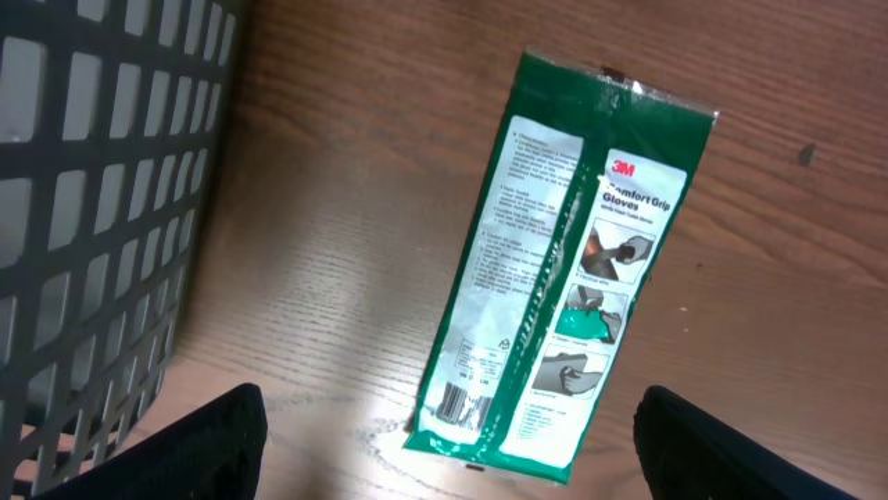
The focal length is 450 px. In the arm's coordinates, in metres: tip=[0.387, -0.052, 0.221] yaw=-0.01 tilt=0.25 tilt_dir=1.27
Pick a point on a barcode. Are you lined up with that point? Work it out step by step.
Barcode: at (461, 410)
Where the gripper would land: (422, 227)
Error right in the image ≈ 0.029 m
Error up in the image ≈ -0.138 m
Image right, in the arm's axes = (cos(yaw), sin(yaw)) = (cos(-0.01), sin(-0.01)) = (1.000, -0.010)
Image up, in the arm's axes = (-sin(yaw), cos(yaw)) = (0.010, 1.000)
Move = error right × image right + error up × image up = 0.029 × (1.000, -0.010) + (-0.138) × (0.010, 1.000) = (0.028, -0.138) m
New position = tip + move = (0.387, -0.052) + (0.028, -0.138) = (0.415, -0.190) m
Length of the move = √(0.028² + (-0.138)²) = 0.141 m
Lined up (within 0.02 m)? 0.141 ≥ 0.02, so no
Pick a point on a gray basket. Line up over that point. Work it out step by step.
Gray basket: at (115, 64)
Where the gripper would land: (422, 227)
Error right in the image ≈ -0.104 m
Error up in the image ≈ 0.081 m
Image right, in the arm's axes = (cos(yaw), sin(yaw)) = (cos(-0.01), sin(-0.01)) = (1.000, -0.010)
Image up, in the arm's axes = (-sin(yaw), cos(yaw)) = (0.010, 1.000)
Move = error right × image right + error up × image up = -0.104 × (1.000, -0.010) + 0.081 × (0.010, 1.000) = (-0.103, 0.082) m
New position = tip + move = (0.387, -0.052) + (-0.103, 0.082) = (0.284, 0.030) m
Length of the move = √((-0.103)² + 0.082²) = 0.132 m
Lined up before moving (within 0.02 m)? 0.132 ≥ 0.02, so no
